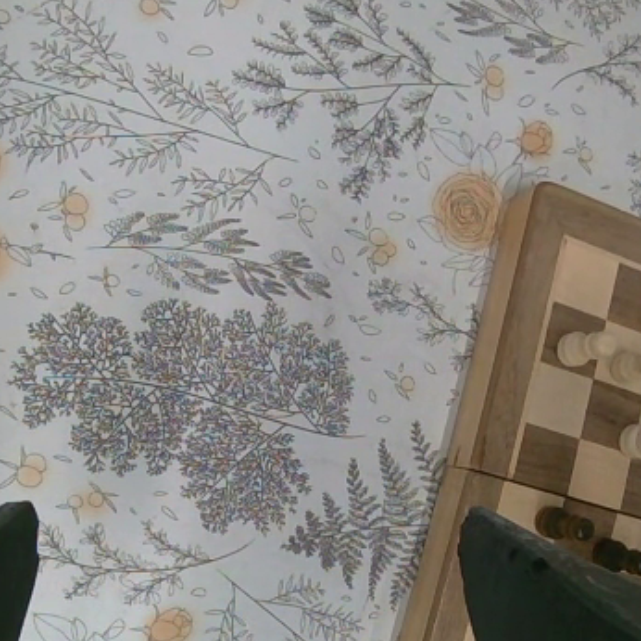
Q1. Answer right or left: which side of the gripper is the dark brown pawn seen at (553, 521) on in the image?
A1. Right

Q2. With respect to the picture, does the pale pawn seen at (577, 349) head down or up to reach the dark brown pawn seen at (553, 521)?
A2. Down

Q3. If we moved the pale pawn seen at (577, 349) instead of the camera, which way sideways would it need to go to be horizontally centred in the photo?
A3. Left

